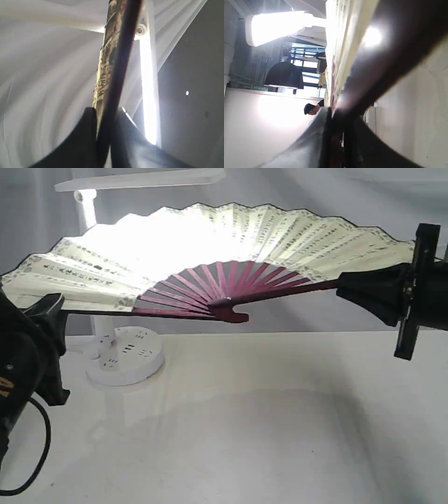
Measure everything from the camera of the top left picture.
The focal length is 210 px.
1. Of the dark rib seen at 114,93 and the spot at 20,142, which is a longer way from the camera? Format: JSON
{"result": "spot at 20,142"}
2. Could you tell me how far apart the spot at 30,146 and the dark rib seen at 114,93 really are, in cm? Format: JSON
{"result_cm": 156.6}
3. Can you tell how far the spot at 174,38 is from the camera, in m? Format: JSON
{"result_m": 1.270}
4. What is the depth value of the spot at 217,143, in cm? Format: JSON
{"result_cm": 266.2}
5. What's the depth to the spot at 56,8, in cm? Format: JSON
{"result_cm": 25.4}
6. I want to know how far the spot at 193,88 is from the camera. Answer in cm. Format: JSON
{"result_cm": 288.6}
